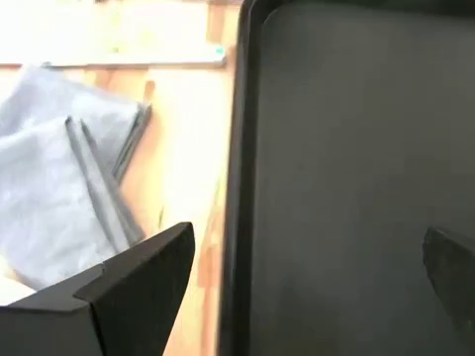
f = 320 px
[request] Is the tray at pixel (412, 129) closer to the left or right edge of the photo?
[reply] right
[request] If this photo were printed across a two-page spread, which page would the cloth at pixel (43, 203) be on, right or left?
[reply] left
